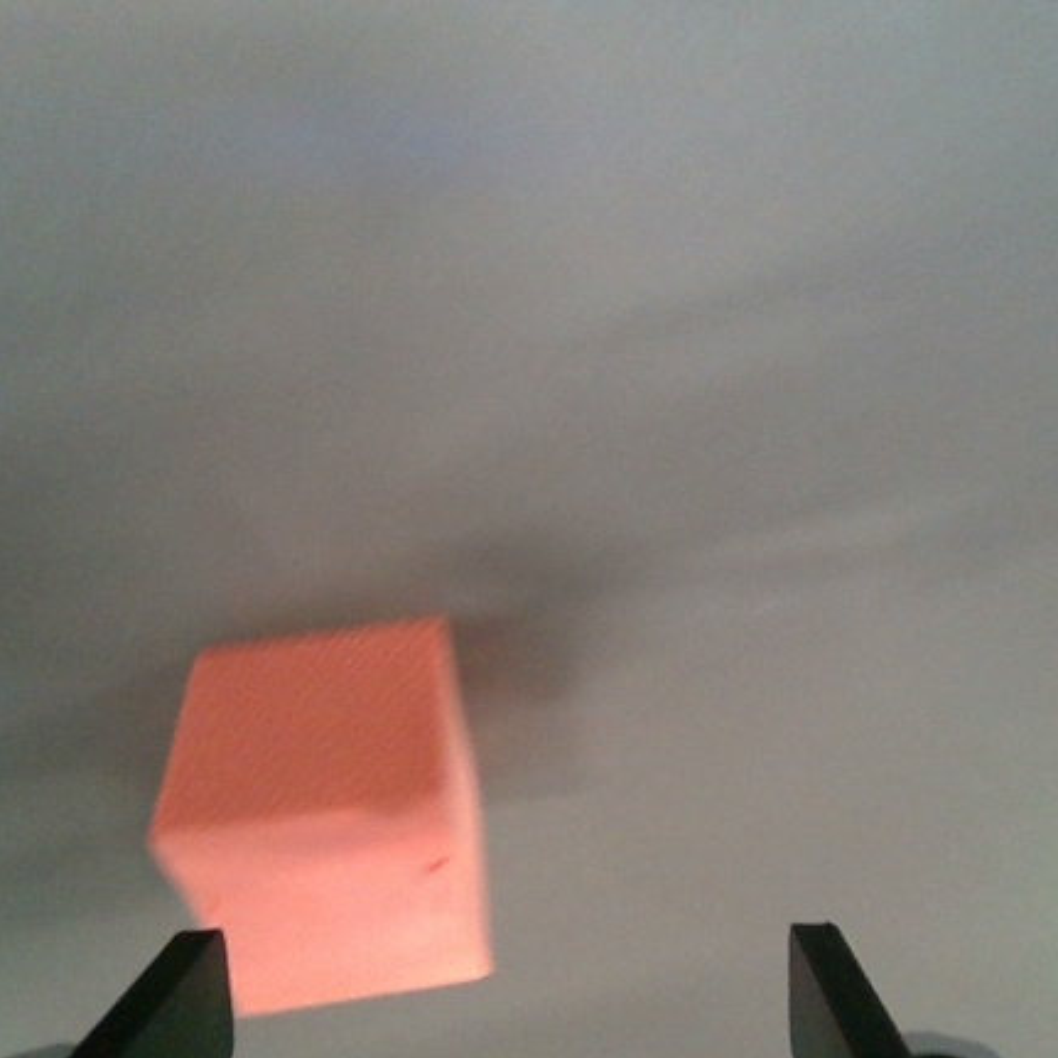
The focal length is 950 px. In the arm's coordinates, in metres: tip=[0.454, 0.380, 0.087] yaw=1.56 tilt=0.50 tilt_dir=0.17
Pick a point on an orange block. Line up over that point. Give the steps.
Orange block: pixel (317, 808)
Going straight down, the gripper lands at: (487, 615)
Offset right in the image ≈ -0.035 m
Offset up in the image ≈ 0.006 m, ignoring height (the point only appears below the landing spot because of the viewpoint)
Image right, in the arm's axes = (cos(yaw), sin(yaw)) = (cos(1.56), sin(1.56)) = (0.011, 1.000)
Image up, in the arm's axes = (-sin(yaw), cos(yaw)) = (-1.000, 0.011)
Move = offset right * image right + offset up * image up = -0.035 * (0.011, 1.000) + 0.006 * (-1.000, 0.011) = (-0.006, -0.035) m
Target = tip + move = (0.454, 0.380) + (-0.006, -0.035) = (0.448, 0.345) m
Length of the move = sqrt((-0.006)^2 + (-0.035)^2) = 0.036 m
Lined up before the move (within 0.02 m)? 0.036 >= 0.02, so no
